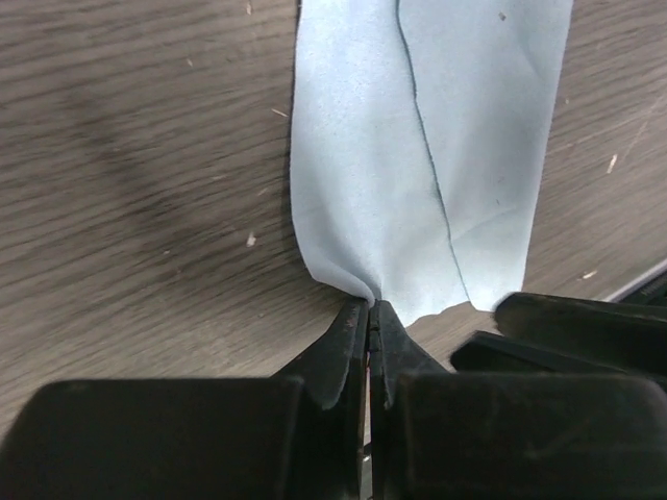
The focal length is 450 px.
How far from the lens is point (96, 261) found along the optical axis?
10.3cm

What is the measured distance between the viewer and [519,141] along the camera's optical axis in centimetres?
14.6

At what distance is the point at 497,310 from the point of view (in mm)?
141

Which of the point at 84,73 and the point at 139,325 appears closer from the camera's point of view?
the point at 84,73

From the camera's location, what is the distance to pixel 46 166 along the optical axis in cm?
8.9

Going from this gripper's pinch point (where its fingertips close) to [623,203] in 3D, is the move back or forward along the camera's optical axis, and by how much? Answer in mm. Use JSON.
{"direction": "forward", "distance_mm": 57}

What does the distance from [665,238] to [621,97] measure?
140 mm

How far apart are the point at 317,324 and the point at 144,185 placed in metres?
0.070

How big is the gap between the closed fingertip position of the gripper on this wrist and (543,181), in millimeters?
85

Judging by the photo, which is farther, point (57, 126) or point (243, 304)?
point (243, 304)

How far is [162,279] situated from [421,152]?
7.8 cm

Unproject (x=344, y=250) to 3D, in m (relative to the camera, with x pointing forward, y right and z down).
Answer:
(0.133, 0.004, 0.000)

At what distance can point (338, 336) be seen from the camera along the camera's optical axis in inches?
4.16

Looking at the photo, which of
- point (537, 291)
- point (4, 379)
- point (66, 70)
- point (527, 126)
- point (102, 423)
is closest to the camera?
point (102, 423)

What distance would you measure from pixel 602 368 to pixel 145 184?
109 millimetres

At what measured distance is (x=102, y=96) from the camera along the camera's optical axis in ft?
0.285

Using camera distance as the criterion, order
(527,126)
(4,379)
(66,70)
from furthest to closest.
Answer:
(527,126)
(4,379)
(66,70)

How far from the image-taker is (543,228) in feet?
0.599

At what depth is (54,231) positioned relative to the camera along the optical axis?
95 millimetres

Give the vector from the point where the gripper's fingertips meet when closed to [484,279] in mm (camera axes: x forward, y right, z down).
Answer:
(28, 50, -7)

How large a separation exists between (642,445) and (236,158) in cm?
9.4

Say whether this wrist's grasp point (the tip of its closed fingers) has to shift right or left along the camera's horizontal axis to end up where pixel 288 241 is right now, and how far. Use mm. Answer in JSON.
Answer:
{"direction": "left", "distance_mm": 23}

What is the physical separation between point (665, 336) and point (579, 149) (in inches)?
3.34

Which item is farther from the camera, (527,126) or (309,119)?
(527,126)

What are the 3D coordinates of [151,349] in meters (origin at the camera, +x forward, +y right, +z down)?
(0.121, -0.047, 0.026)

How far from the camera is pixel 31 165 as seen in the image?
0.288ft

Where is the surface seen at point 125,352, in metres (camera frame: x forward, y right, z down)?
(0.118, -0.052, 0.026)
